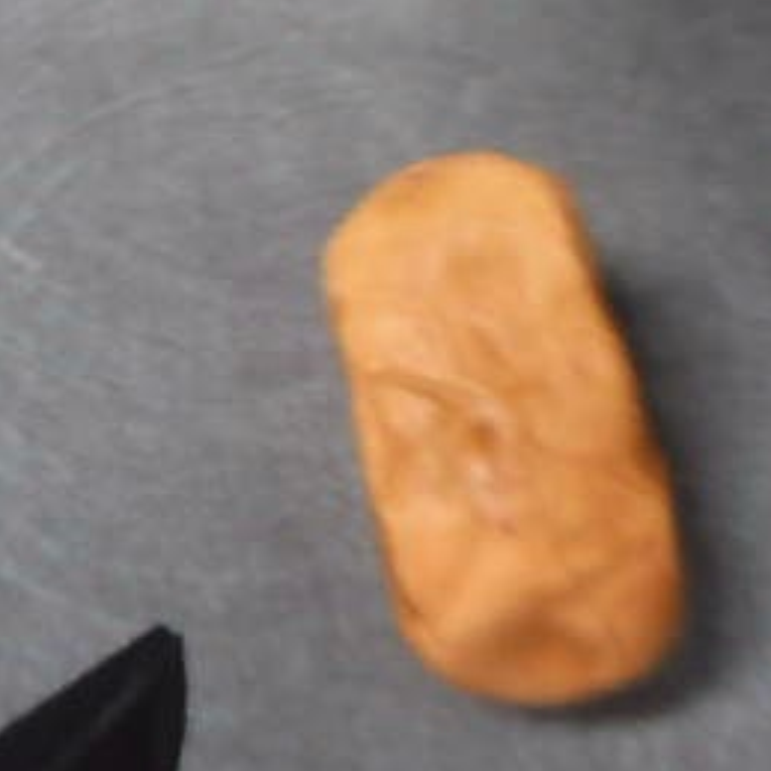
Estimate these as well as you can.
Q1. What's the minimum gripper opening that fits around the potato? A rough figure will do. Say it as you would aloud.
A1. forty-six millimetres

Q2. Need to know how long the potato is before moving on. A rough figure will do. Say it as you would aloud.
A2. ninety-three millimetres

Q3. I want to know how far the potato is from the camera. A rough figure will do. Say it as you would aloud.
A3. two hundred seven millimetres

